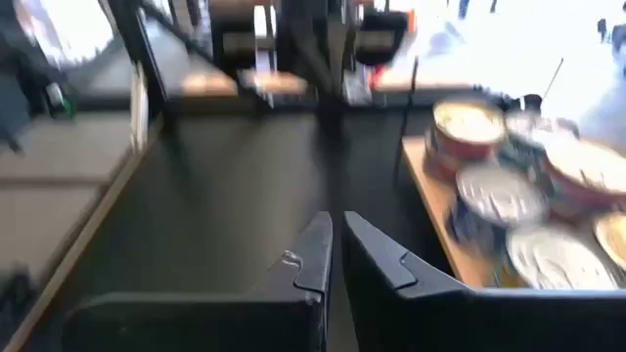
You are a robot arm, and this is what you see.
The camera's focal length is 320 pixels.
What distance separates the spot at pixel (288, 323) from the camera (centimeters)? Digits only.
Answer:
3.4
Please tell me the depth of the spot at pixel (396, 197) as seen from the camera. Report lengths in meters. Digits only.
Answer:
0.484
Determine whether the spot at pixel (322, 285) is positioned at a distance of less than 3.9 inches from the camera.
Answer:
Yes.
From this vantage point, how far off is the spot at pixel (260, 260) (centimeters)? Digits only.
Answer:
40.3
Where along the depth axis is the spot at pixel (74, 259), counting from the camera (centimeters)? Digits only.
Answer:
40.7
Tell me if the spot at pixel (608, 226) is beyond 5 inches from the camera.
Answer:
Yes.
